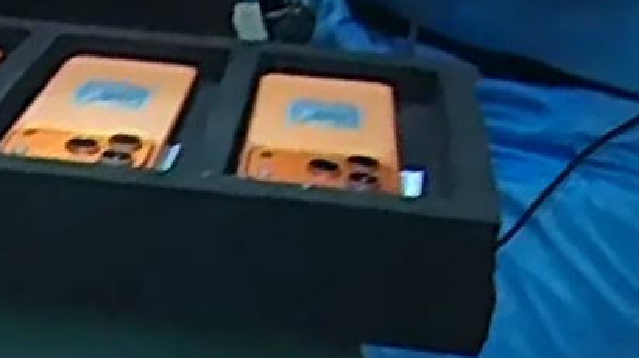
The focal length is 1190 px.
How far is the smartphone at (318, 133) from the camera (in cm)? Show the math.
Edge pixels: (238, 160), (399, 160)
Physical span across the view ≈ 8.3 cm
Span in the image = 399 − 238 = 161 px
Distance = focal length × physical span / span in the image = 1190 × 8.3 / 161 = 61.3 cm
